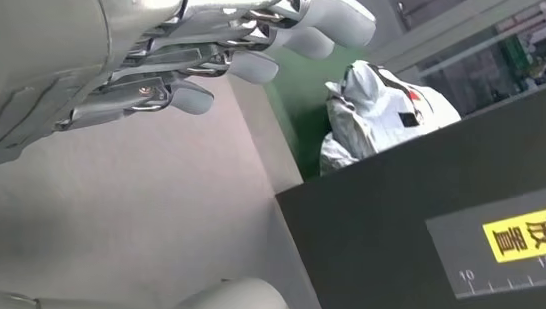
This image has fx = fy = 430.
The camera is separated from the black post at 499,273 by 24.9 centimetres.
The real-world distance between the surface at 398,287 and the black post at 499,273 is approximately 6.1 centimetres.
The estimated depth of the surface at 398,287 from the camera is 28.2 centimetres.
